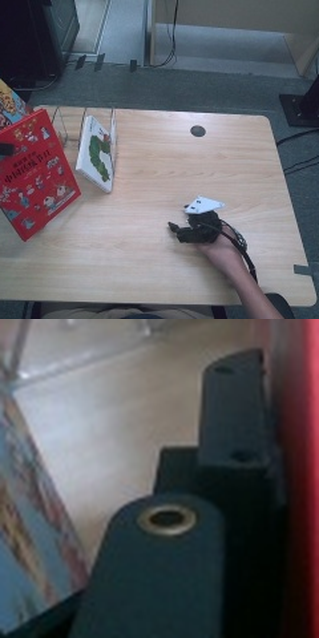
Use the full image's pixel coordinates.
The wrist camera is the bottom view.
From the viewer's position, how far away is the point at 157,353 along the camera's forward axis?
36.3 centimetres

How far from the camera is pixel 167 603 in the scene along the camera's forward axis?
0.06 m

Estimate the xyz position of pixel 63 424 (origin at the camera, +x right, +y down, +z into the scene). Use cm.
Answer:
(-4.4, -2.6, 34.0)

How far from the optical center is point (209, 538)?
0.07 m

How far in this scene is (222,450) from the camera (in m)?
0.08

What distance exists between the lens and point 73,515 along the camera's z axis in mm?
332

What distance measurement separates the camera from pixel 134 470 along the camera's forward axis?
34.5 cm

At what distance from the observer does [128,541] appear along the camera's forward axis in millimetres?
72

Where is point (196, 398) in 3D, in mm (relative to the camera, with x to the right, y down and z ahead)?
(20, -41, 364)

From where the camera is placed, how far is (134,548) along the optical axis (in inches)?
2.81

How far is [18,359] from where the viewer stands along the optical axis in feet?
1.04

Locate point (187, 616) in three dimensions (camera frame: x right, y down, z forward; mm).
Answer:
(3, 12, 62)
